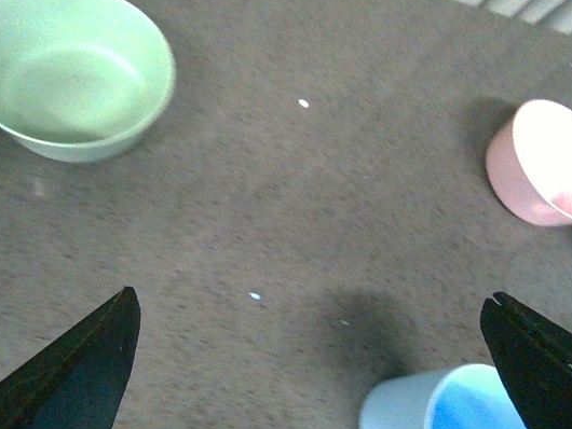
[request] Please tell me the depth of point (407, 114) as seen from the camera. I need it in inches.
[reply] 16.4 inches
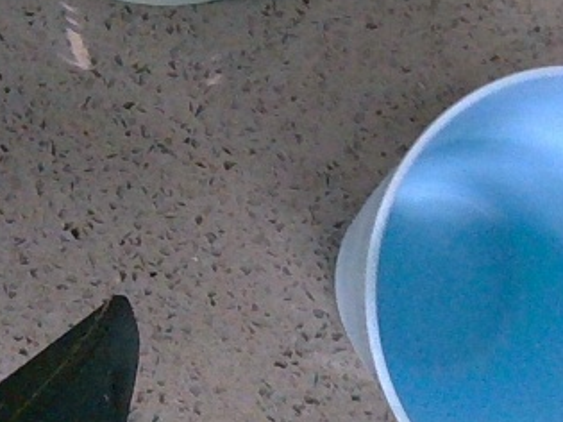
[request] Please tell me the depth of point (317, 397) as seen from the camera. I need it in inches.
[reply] 7.6 inches
